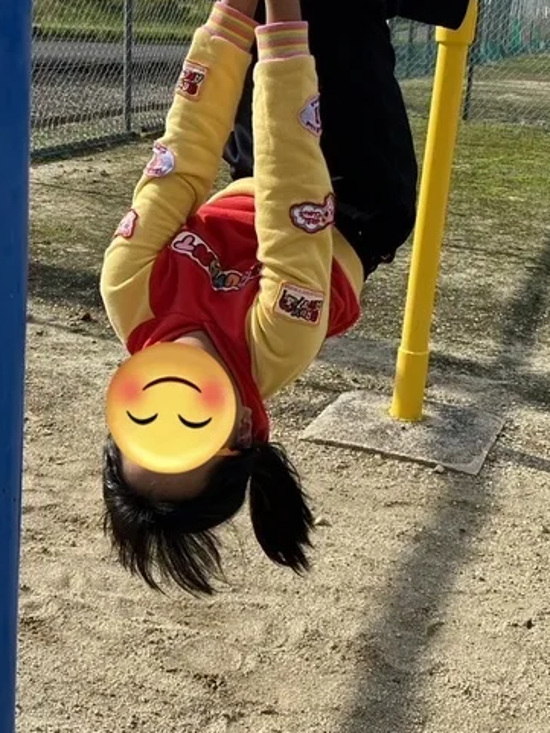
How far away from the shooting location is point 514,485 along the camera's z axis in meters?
2.90

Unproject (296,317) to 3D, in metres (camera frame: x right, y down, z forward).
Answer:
(0.03, -0.08, 1.76)

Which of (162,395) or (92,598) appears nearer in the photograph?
(162,395)

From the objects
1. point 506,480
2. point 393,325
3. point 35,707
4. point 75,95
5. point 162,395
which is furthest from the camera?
point 75,95

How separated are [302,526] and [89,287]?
2438 millimetres

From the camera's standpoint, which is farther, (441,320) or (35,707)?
(441,320)

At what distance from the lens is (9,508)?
1099 millimetres

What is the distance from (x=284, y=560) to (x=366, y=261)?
0.62m

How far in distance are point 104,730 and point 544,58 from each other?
1993 centimetres

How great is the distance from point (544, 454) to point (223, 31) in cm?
172

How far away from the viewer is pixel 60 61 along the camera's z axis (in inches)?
301

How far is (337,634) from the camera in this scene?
2.23 m

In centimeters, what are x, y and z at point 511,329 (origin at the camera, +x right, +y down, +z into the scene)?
(89, -14, 416)

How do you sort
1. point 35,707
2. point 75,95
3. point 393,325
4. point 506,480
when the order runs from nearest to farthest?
point 35,707, point 506,480, point 393,325, point 75,95

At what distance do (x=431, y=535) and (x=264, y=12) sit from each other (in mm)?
1300

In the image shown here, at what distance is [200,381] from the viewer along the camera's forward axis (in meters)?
1.54

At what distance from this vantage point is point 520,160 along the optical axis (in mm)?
8527

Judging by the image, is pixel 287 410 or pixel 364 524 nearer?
pixel 364 524

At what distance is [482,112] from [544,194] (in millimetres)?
4942

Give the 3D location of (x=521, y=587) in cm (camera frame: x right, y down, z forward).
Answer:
(54, 48, 244)

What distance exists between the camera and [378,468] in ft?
9.66

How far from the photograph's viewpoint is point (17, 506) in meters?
1.11

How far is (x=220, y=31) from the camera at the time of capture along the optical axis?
1.84 metres
